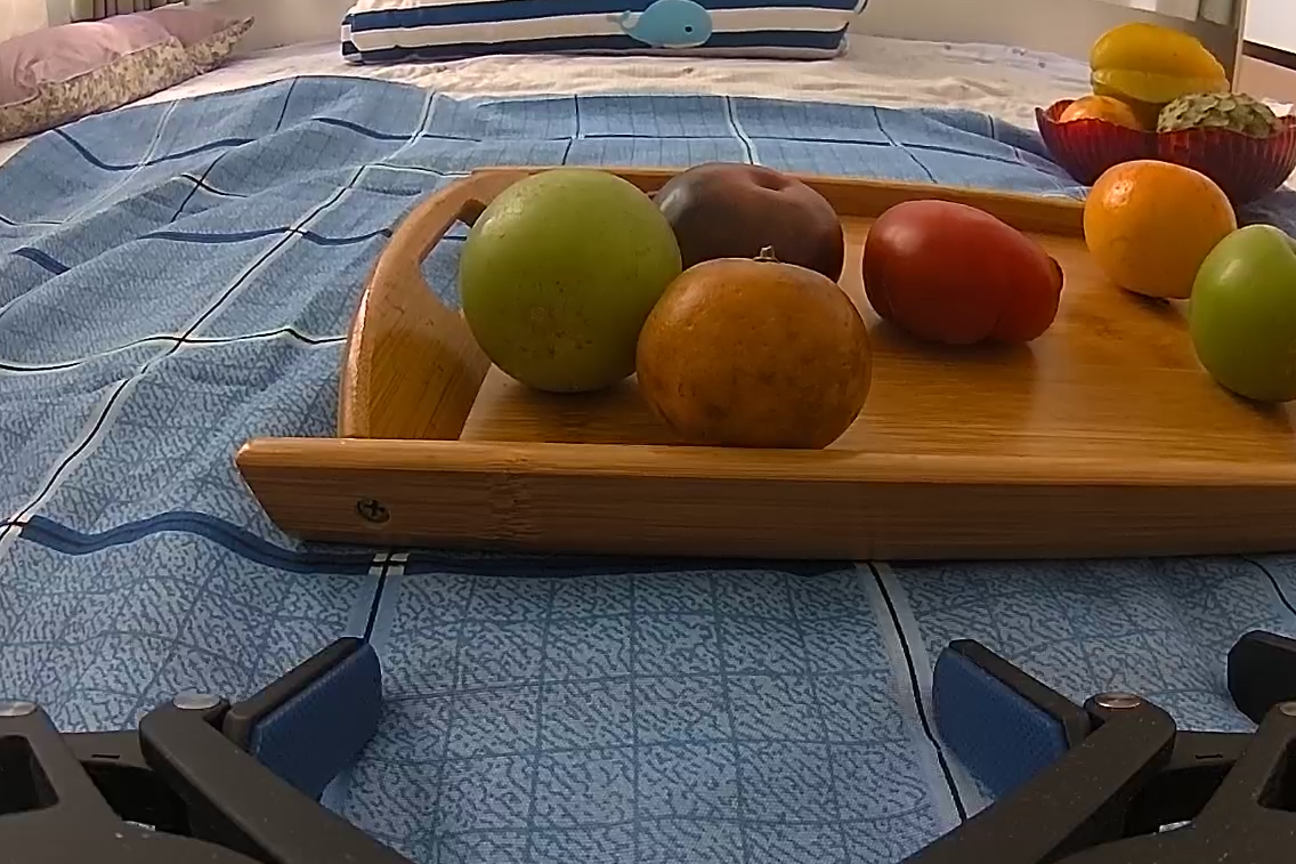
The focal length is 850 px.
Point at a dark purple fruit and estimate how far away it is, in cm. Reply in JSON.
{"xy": [720, 208], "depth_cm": 25.7}
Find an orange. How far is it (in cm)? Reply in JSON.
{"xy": [1157, 218], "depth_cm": 28.8}
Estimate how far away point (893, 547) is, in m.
0.184
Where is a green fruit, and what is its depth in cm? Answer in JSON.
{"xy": [567, 259], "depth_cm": 20.5}
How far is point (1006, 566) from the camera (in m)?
0.184
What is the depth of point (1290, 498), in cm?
17.6
